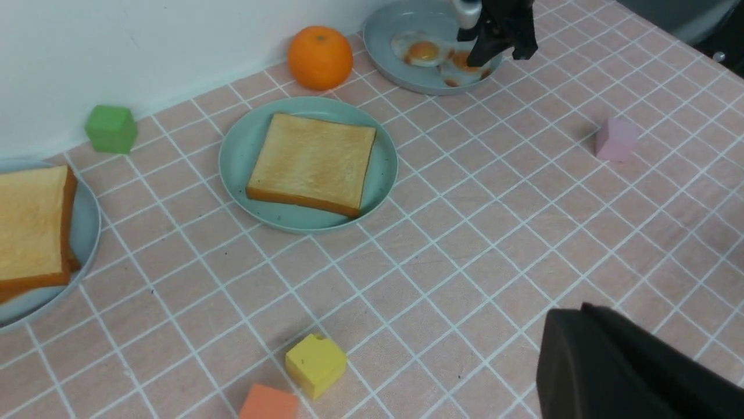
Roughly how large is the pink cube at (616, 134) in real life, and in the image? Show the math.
Actual span: about 5.5 cm
Edge pixels: (612, 161), (620, 118)
Apparent span = sqrt((620 - 612)^2 + (161 - 118)^2) = 44 px
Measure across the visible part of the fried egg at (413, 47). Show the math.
Actual span: about 8.5 cm
Edge pixels: (391, 43), (448, 54)
Apparent span = sqrt((448 - 391)^2 + (54 - 43)^2) = 58 px
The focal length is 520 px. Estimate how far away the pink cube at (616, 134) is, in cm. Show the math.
Distance = focal length * actual span / apparent span = 520 * 5.5 / 44 = 65.0 cm
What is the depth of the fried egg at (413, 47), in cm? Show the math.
Distance = focal length * actual span / apparent span = 520 * 8.5 / 58 = 76.2 cm
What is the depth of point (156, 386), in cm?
43.2
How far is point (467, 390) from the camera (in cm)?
45.7
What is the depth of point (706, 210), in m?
0.621
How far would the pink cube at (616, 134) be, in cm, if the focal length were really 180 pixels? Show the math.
Distance = focal length * actual span / apparent span = 180 * 5.5 / 44 = 22.5 cm
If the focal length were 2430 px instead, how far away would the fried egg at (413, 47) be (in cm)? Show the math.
Distance = focal length * actual span / apparent span = 2430 * 8.5 / 58 = 356.1 cm
